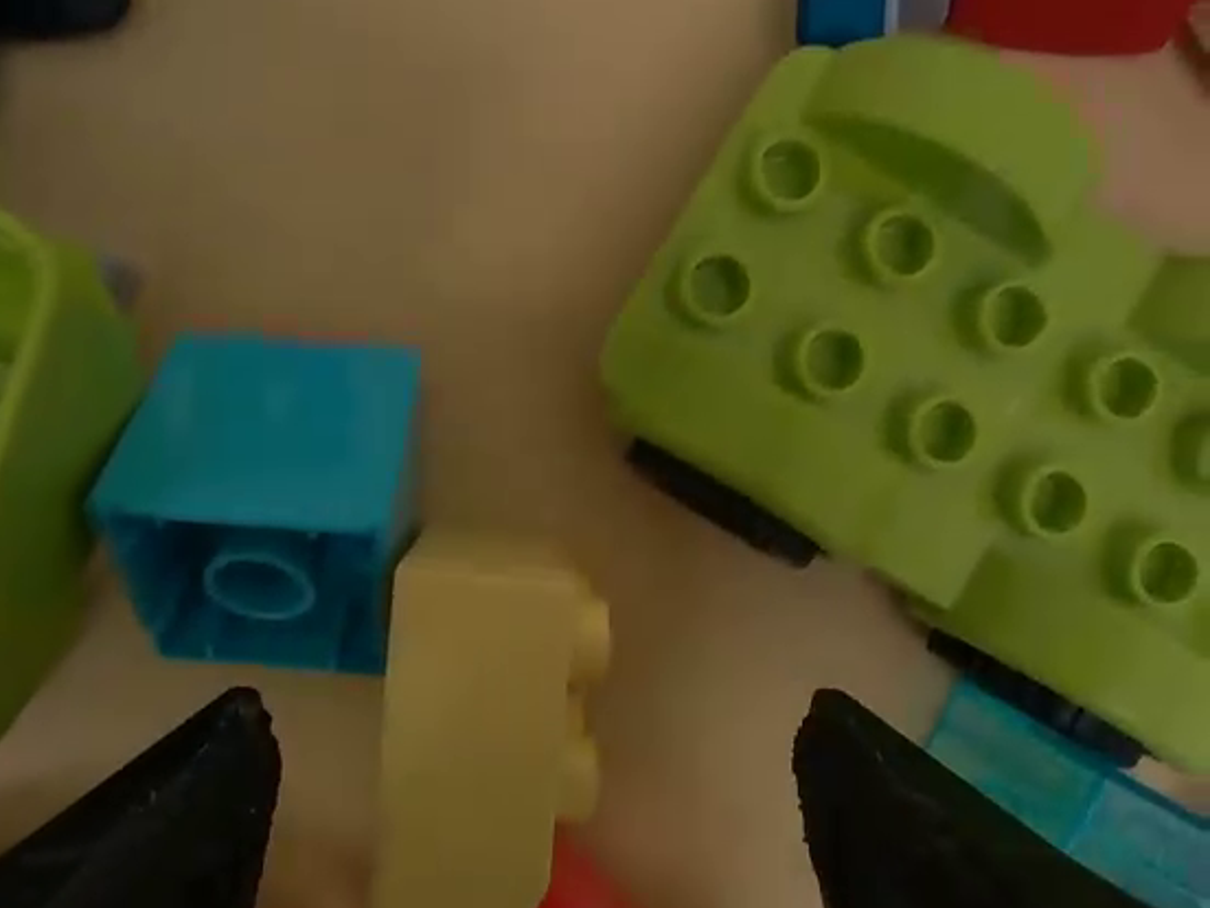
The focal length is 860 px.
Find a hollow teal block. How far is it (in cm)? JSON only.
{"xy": [253, 501], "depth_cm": 9.4}
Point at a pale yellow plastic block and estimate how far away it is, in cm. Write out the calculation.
Position in the image: (500, 637)
Endpoints: (385, 737), (595, 755)
Size in pixels = sqrt((595 - 385)**2 + (755 - 737)**2) = 211 px
Actual size ~ 2.4 cm
Distance from the camera = focal length * actual size / size in pixels = 860 * 2.4 / 211 = 9.8 cm
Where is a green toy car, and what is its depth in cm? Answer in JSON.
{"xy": [891, 352], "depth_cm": 10.6}
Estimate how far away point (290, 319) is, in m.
0.125
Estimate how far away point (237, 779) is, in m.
0.083
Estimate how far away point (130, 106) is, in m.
0.125
